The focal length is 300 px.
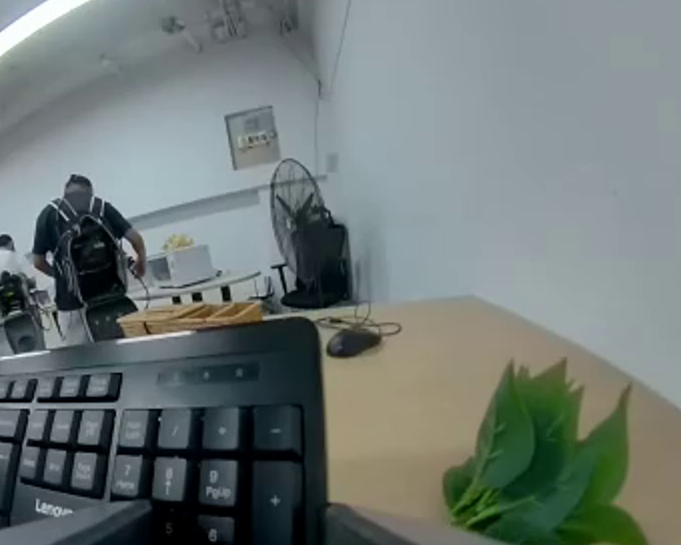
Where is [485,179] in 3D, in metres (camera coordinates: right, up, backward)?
(0.365, 0.237, -0.798)

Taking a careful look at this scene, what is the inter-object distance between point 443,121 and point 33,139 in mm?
3990

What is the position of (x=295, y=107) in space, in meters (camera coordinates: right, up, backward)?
(-0.332, 1.543, -2.815)

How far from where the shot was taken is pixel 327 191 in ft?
9.783

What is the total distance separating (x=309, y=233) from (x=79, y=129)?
2.815 m

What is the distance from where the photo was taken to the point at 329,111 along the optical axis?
8.692ft

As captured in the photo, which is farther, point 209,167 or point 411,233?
point 209,167

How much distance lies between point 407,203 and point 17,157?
4.097 metres

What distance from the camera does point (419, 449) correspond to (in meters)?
0.277

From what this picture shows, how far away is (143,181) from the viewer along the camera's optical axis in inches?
103.94

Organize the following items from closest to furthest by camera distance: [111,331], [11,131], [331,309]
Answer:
[331,309]
[111,331]
[11,131]

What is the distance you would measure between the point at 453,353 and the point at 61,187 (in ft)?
12.601

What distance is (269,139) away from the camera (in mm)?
2809

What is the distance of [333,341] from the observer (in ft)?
1.756

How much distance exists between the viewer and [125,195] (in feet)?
8.593

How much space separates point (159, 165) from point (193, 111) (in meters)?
0.617

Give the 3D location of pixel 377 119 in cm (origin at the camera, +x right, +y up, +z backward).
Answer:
(20.5, 73.9, -153.3)

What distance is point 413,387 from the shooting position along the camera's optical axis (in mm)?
401

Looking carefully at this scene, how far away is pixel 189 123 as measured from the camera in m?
2.664

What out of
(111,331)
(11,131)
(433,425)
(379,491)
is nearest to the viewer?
(379,491)

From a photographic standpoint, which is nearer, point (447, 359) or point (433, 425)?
point (433, 425)

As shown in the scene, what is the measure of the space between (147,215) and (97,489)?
3309 mm

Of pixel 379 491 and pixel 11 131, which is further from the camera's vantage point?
pixel 11 131
